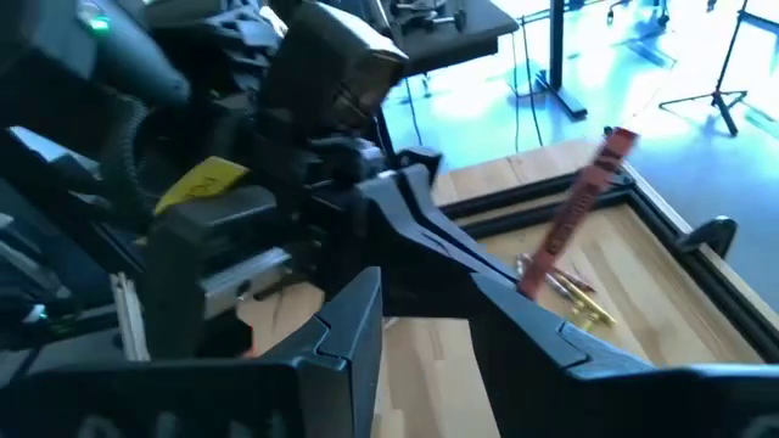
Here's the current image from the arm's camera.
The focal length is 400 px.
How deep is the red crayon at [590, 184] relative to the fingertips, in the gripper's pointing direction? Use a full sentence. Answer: Measured along the approach axis, the fingertips are short of the red crayon at [590, 184] by 3.9 cm.
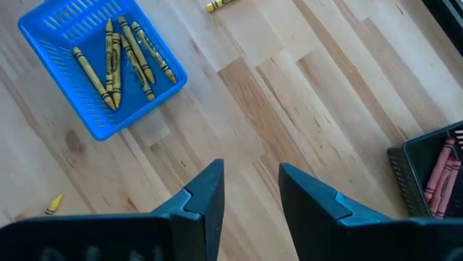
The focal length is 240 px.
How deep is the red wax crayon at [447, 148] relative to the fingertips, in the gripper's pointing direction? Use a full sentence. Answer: Measured along the approach axis, the fingertips are short of the red wax crayon at [447, 148] by 16.9 cm.
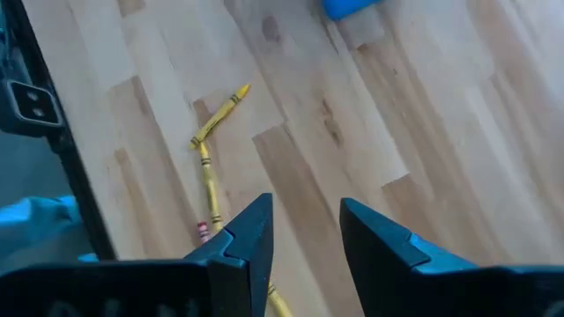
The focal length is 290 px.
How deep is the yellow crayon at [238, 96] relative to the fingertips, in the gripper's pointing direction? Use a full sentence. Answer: Measured along the approach axis, the fingertips are short of the yellow crayon at [238, 96] by 21.5 cm.
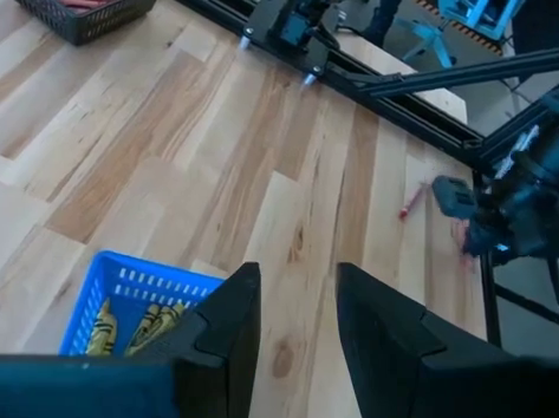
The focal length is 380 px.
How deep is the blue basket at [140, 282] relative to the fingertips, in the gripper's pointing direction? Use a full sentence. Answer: Measured along the approach axis, the fingertips are short of the blue basket at [140, 282] by 16.3 cm.
